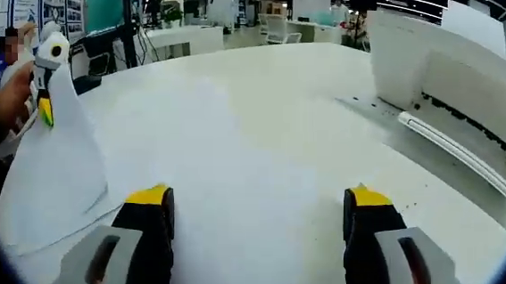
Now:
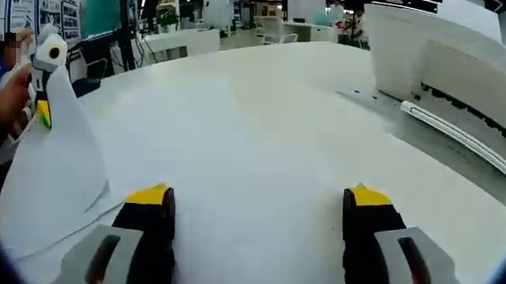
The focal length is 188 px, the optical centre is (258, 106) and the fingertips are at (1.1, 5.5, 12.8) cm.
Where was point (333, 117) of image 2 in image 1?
[330, 125]
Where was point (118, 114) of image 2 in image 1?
[118, 113]
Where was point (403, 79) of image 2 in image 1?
[404, 88]
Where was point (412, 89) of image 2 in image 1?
[412, 98]
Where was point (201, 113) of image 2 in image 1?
[200, 117]
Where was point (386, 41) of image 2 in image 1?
[389, 50]
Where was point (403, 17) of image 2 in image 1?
[408, 27]
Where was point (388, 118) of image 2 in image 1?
[386, 129]
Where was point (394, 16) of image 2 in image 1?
[399, 25]
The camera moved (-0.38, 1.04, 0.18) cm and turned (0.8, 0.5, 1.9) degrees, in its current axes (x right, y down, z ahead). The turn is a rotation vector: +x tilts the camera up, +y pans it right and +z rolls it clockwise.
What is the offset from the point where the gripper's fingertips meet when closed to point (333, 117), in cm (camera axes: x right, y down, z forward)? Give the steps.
Match in image 1: (330, 125)
Lens distortion: small
With the camera's turn undone = (330, 125) rotated by (-0.8, -0.5, -1.9) degrees = (329, 125)
Shift in y = 125 − 117 = 8 px, too small to triangulate
Depth by eye ≈ 21.5 cm
Right of the camera ≈ 9.0 cm
Down from the camera ≈ 1.3 cm
From the fingertips = (right, down, depth) − fingertips = (9.0, 1.3, 21.5) − (1.1, 5.5, 12.8) = (7.9, -4.2, 8.7) cm
Between the fingers? no
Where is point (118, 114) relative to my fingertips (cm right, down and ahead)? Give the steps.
Match in image 1: (118, 113)
Lens distortion: too large to triangulate
Depth by eye ≈ 22.6 cm
Right of the camera ≈ -21.3 cm
Down from the camera ≈ 1.3 cm
From the fingertips = (right, down, depth) − fingertips = (-21.3, 1.3, 22.6) − (1.1, 5.5, 12.8) = (-22.4, -4.2, 9.8) cm
Between the fingers? no
